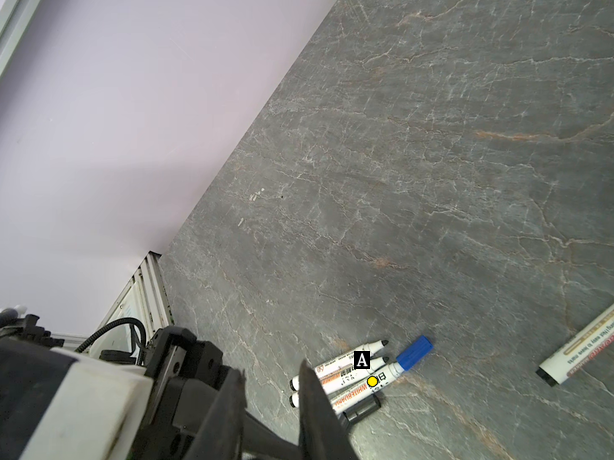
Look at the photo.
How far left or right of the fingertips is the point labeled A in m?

right: 0.103

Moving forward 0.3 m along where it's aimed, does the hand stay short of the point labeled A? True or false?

false

